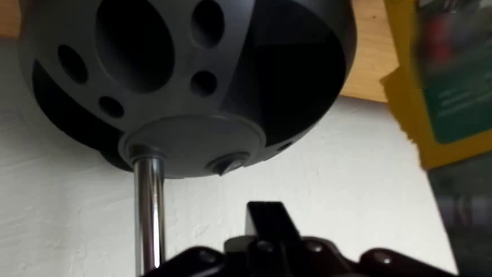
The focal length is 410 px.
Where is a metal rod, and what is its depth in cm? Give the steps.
Pixel: (151, 165)
Edges: (135, 217), (164, 216)
Apparent span = √((164 − 135)² + (217 − 216)²) = 29 px
Physical span ≈ 1.3 cm
Distance = focal length × physical span ÷ apparent span = 410 × 1.3 ÷ 29 = 18.4 cm
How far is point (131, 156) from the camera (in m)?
0.193
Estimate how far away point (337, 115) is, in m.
0.353
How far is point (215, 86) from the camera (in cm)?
16.1
